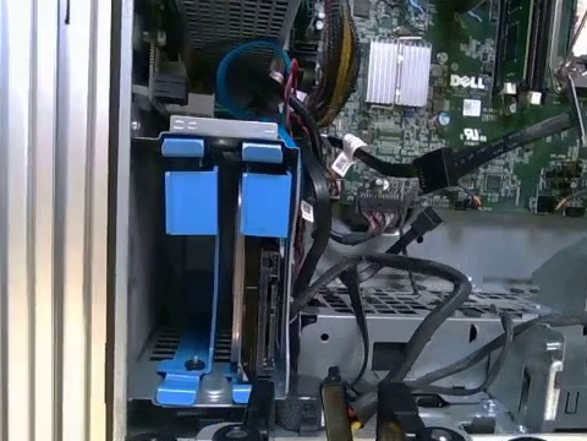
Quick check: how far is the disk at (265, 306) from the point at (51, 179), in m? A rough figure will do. 0.21 m
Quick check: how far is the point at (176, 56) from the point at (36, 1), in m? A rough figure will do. 0.18 m
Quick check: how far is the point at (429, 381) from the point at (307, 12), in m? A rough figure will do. 0.24 m
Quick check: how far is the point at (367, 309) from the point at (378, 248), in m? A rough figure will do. 0.07 m
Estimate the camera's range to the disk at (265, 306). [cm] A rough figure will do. 21 cm
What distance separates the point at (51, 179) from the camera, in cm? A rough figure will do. 34 cm
